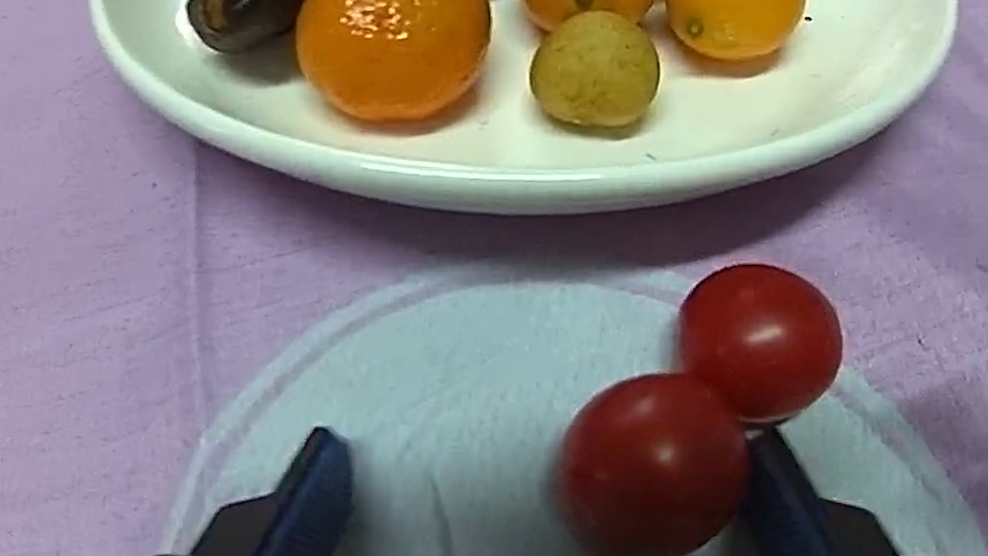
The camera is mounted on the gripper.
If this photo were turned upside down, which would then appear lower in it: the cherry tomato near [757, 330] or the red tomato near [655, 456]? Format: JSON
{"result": "the cherry tomato"}

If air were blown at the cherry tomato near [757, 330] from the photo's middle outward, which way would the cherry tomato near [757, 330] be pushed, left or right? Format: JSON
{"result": "right"}

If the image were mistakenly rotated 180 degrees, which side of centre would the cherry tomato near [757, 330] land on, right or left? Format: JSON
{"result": "left"}

